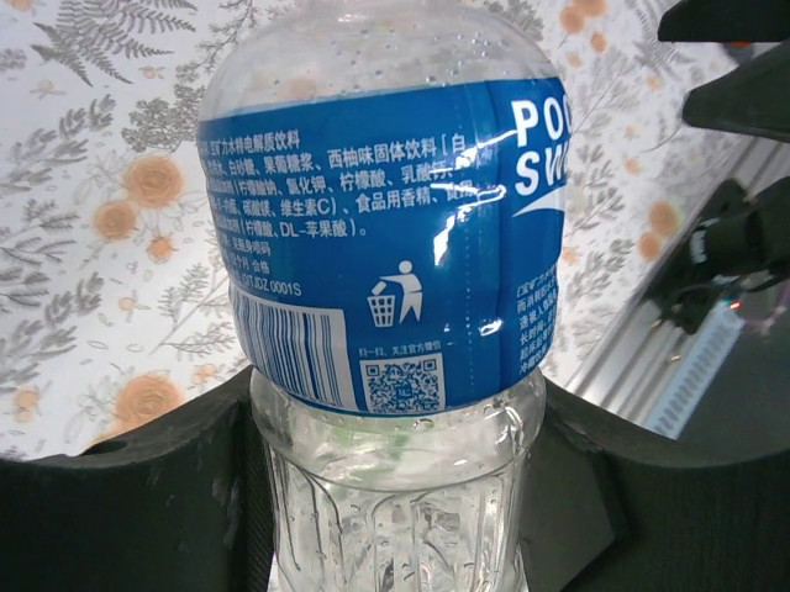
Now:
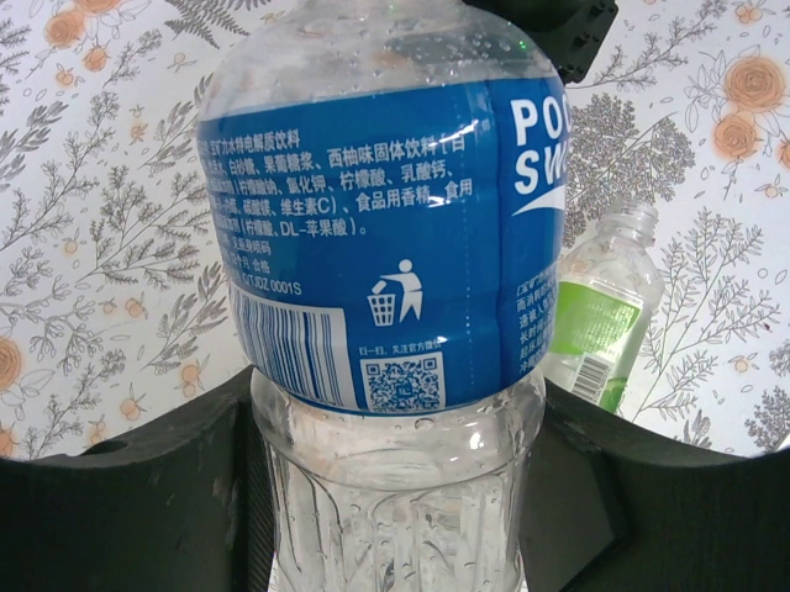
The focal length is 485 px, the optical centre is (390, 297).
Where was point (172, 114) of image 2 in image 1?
[31, 139]
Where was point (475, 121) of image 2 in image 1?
moved
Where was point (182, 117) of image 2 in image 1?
[42, 144]
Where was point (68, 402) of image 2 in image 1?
out of view
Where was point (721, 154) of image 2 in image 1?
hidden
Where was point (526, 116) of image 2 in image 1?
moved
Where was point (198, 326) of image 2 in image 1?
[41, 352]
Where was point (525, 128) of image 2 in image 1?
moved
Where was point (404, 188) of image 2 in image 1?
moved
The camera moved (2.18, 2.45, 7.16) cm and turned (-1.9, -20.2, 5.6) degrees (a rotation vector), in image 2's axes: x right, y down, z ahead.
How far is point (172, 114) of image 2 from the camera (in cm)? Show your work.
In image 1: (31, 139)
Lens distortion: small
Without the rotation = (31, 139) rotated by (1.9, 20.2, -5.6) degrees = (235, 172)
Parallax in x = 235 - 172 = 63 px
Pixels from centre = 235 - 390 = -155 px
Depth = (focal length * move right - pixels from centre * move ahead) / parallax = (485 * 2.18 - (-155) * 7.16) / 63 = (1057.3 - (-1109.8)) / 63 = 2167.1 / 63 = 34.4 cm
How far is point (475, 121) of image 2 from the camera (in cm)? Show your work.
In image 1: it moved, so can't triangulate
Depth by eye ≈ 6.3 cm
